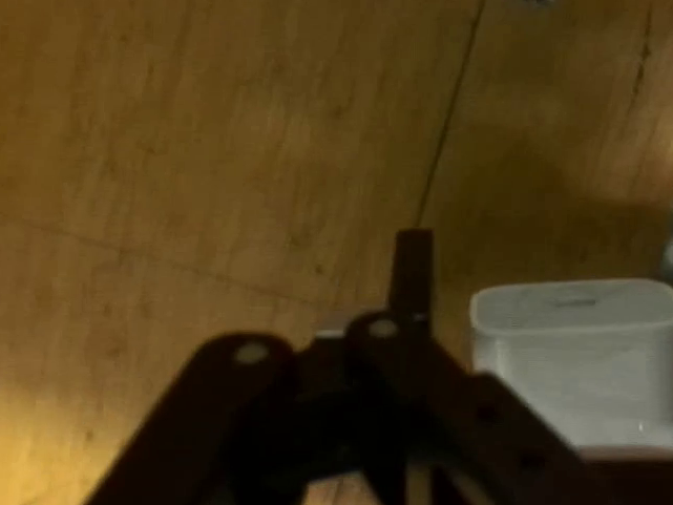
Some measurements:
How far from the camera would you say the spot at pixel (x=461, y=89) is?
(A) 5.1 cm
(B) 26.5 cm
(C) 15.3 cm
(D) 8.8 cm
(C) 15.3 cm
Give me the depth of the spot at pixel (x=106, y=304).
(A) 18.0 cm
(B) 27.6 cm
(A) 18.0 cm
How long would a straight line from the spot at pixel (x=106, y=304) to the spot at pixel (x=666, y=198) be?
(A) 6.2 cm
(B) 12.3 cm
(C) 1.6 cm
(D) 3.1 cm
(B) 12.3 cm
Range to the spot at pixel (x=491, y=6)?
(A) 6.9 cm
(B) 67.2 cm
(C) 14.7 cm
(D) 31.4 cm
(C) 14.7 cm
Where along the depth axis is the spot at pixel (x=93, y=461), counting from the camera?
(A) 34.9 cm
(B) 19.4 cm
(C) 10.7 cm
(B) 19.4 cm
